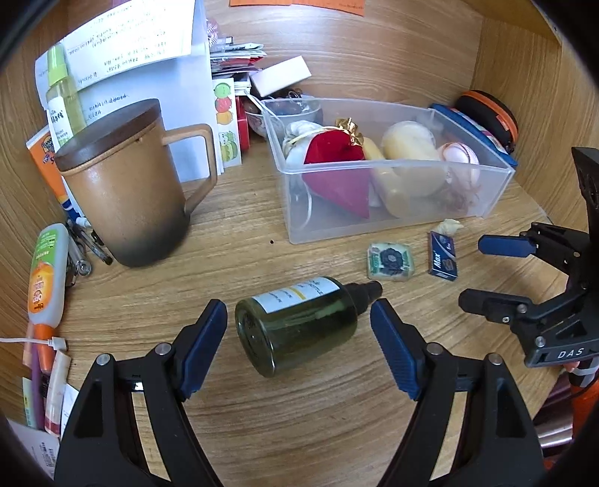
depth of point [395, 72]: 310 mm
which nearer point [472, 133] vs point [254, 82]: point [254, 82]
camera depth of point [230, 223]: 197 mm
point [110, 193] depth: 104 mm
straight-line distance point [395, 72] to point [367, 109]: 181 mm
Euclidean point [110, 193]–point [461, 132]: 367 mm
